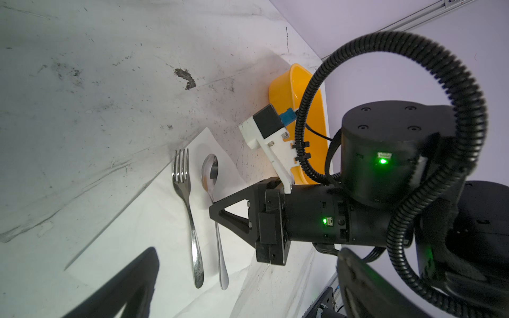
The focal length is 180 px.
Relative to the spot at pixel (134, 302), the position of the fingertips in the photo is higher.
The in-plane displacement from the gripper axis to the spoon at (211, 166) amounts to 2.0in to the left and 1.3in down.
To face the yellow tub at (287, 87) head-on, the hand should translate 3.0in to the right and 1.7in up.
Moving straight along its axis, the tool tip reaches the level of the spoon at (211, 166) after 6.0in.
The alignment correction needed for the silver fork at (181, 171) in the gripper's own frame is 3.4in to the left and 1.2in down.
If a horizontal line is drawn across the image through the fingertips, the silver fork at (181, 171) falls above it.
